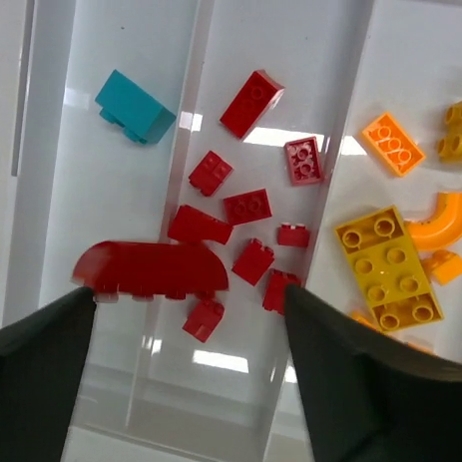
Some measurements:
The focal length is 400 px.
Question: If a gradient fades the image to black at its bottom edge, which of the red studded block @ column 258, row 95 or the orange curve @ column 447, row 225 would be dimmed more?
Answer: the orange curve

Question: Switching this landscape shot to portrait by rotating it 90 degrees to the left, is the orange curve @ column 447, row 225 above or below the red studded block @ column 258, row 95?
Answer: above

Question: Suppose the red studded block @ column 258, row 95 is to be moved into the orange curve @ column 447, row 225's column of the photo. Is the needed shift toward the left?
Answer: no

